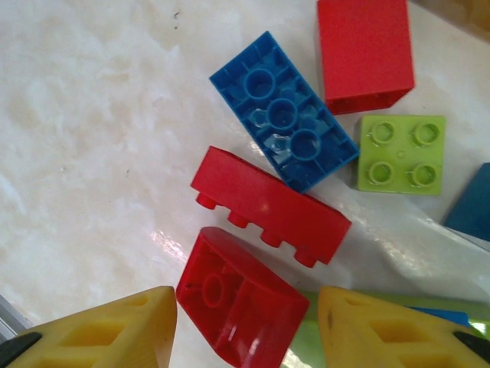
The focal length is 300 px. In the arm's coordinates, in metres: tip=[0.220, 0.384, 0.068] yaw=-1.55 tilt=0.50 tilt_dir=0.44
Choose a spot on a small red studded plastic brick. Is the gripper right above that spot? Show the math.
Small red studded plastic brick: at (242, 307)
Going straight down, the gripper lands at: (253, 289)
Offset right in the image ~ -0.004 m
Offset up in the image ~ -0.007 m
Image right, in the arm's axes = (cos(yaw), sin(yaw)) = (cos(-1.55), sin(-1.55)) = (0.021, -1.000)
Image up, in the arm's axes = (-sin(yaw), cos(yaw)) = (1.000, 0.021)
Move = offset right * image right + offset up * image up = -0.004 * (0.021, -1.000) + (-0.007) * (1.000, 0.021) = (-0.007, 0.004) m
New position = tip + move = (0.220, 0.384) + (-0.007, 0.004) = (0.213, 0.388) m
Length of the move = sqrt((-0.007)**2 + 0.004**2) = 0.008 m
Lined up (within 0.02 m)? 0.008 < 0.02, so yes
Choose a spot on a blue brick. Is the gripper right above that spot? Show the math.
Blue brick: at (302, 139)
Going straight down, the gripper lands at: (253, 289)
Offset right in the image ~ 0.016 m
Offset up in the image ~ 0.055 m
Image right, in the arm's axes = (cos(yaw), sin(yaw)) = (cos(-1.55), sin(-1.55)) = (0.021, -1.000)
Image up, in the arm's axes = (-sin(yaw), cos(yaw)) = (1.000, 0.021)
Move = offset right * image right + offset up * image up = 0.016 * (0.021, -1.000) + 0.055 * (1.000, 0.021) = (0.055, -0.015) m
New position = tip + move = (0.220, 0.384) + (0.055, -0.015) = (0.275, 0.369) m
Length of the move = sqrt(0.055**2 + (-0.015)**2) = 0.057 m
Lined up (within 0.02 m)? 0.057 >= 0.02, so no
